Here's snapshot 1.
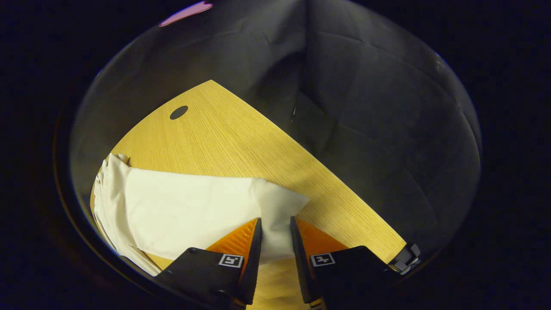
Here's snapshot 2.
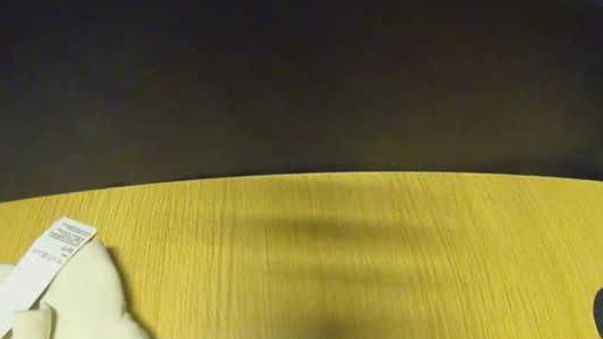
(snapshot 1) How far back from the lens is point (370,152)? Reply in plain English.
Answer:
The depth is 0.440 meters.
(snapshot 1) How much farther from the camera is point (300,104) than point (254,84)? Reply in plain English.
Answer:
0.098 meters, approximately.
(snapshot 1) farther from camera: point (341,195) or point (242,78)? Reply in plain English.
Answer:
Point (242,78), it's more distant.
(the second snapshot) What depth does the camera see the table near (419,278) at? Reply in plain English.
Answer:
Around 0.200 meters.
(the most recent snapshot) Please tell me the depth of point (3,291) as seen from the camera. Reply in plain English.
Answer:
The depth is 0.158 meters.
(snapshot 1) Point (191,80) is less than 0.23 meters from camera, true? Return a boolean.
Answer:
False
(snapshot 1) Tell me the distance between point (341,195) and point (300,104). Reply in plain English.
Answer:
I get 0.547 meters.
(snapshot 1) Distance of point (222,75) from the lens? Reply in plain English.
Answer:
0.391 meters, roughly.
